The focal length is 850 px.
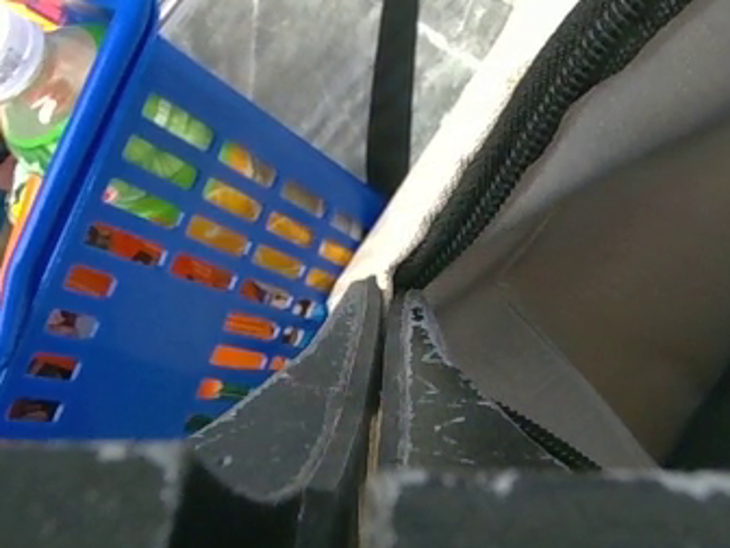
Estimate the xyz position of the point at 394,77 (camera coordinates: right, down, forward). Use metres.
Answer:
(0.017, -0.111, 0.472)

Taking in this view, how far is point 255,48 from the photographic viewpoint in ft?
1.79

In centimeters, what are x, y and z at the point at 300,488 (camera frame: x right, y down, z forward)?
(-0.5, 1.6, 6.8)

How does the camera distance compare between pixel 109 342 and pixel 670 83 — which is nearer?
pixel 670 83

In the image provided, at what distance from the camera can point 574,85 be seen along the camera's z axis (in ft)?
0.46

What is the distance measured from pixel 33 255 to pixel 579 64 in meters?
0.20

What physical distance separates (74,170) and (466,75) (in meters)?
0.23

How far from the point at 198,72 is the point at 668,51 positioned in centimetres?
19.7

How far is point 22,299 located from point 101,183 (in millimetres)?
44

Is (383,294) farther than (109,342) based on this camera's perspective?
No

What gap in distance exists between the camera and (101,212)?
11.64 inches

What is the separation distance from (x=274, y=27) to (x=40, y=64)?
0.27 m

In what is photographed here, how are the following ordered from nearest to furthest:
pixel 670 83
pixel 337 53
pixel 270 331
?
1. pixel 670 83
2. pixel 270 331
3. pixel 337 53

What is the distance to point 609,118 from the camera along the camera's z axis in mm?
160

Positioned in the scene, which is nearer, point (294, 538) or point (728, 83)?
point (294, 538)

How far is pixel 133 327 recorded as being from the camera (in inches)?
13.11

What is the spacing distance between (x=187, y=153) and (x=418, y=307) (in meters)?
0.21

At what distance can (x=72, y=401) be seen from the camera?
32.2 centimetres

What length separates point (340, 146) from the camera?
0.49 meters

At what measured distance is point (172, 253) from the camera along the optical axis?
1.095ft

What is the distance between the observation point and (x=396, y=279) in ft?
0.46

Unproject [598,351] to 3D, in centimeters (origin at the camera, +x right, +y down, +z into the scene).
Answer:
(6.9, 2.3, 25.1)

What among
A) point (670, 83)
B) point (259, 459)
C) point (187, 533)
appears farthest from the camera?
point (670, 83)
